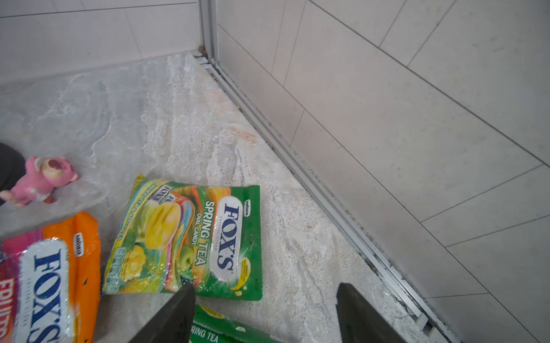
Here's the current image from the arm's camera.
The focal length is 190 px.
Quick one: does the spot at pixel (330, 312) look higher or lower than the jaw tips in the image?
lower
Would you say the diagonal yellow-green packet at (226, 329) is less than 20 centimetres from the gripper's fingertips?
yep
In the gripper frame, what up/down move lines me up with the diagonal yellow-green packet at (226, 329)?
down 11.0 centimetres
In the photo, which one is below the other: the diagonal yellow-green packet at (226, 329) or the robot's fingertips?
the diagonal yellow-green packet at (226, 329)
